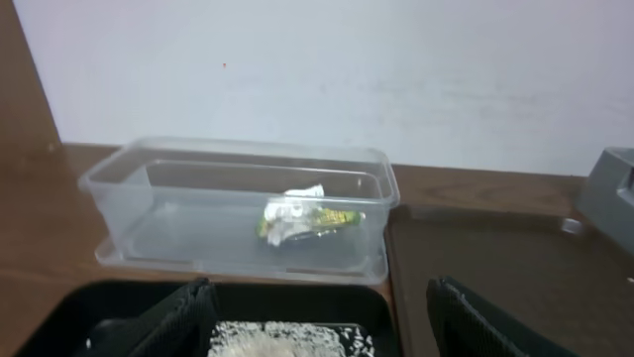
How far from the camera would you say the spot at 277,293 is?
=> About 29.4 centimetres.
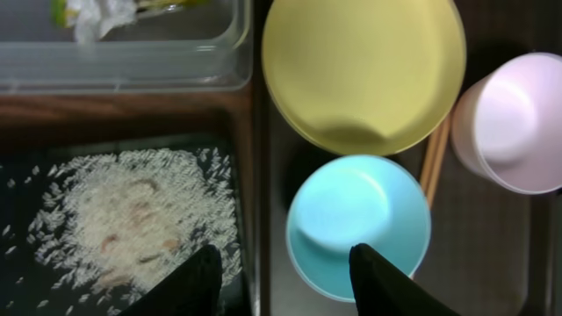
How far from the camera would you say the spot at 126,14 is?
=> About 21.3 centimetres.
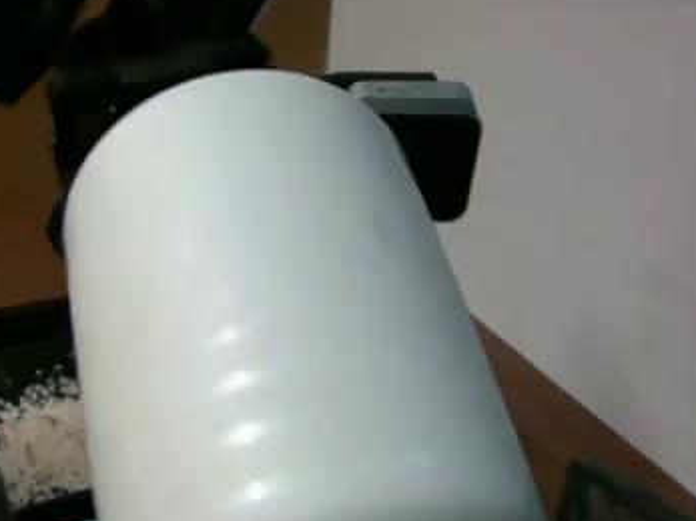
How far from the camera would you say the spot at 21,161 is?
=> About 85.6 centimetres.
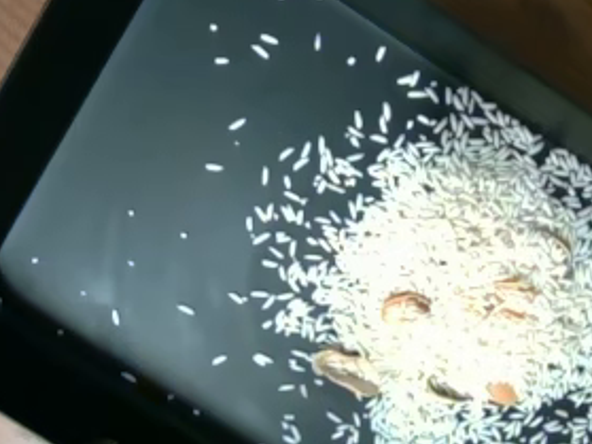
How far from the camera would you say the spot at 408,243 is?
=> About 25.1 centimetres.
